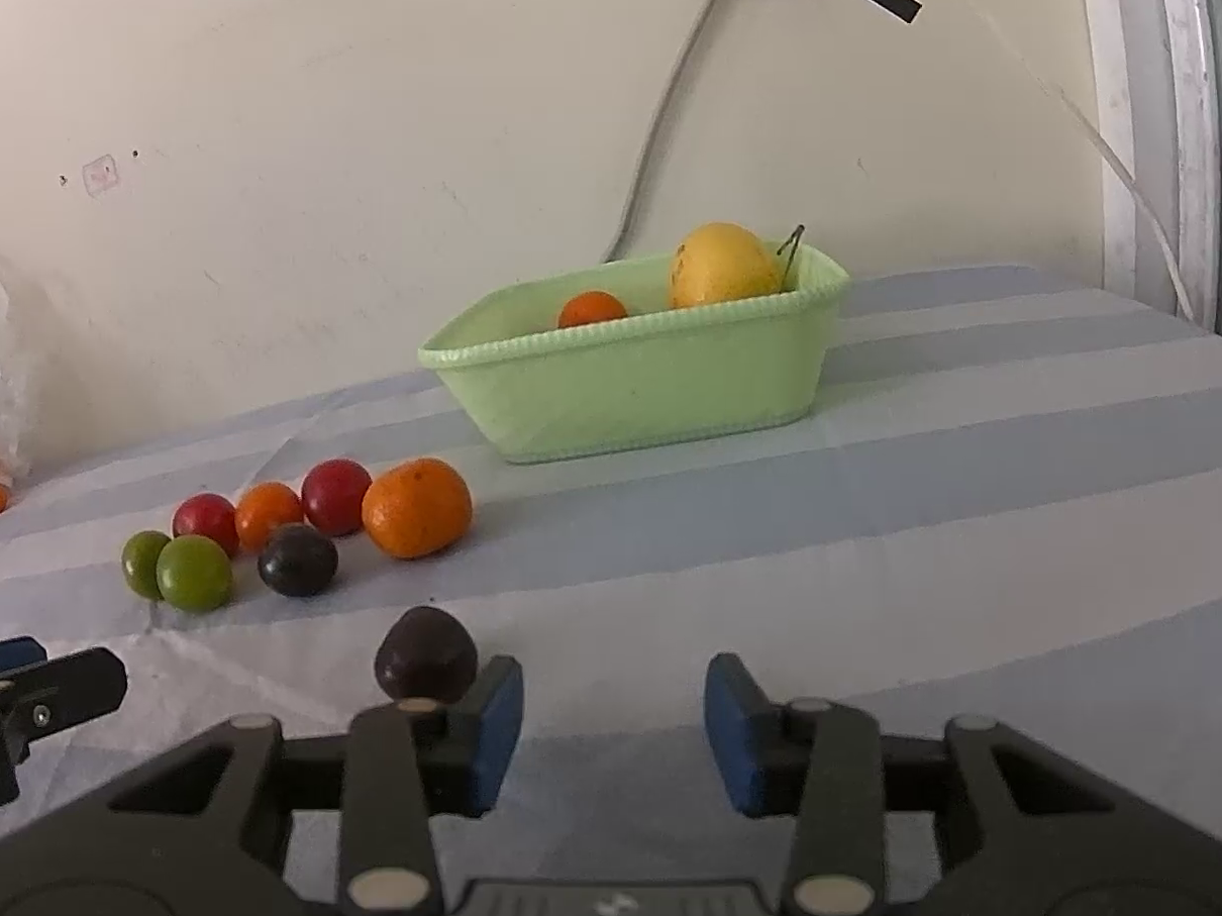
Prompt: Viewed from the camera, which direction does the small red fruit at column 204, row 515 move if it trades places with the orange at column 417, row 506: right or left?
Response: right

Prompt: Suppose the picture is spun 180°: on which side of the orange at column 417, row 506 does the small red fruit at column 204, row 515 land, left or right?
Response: right

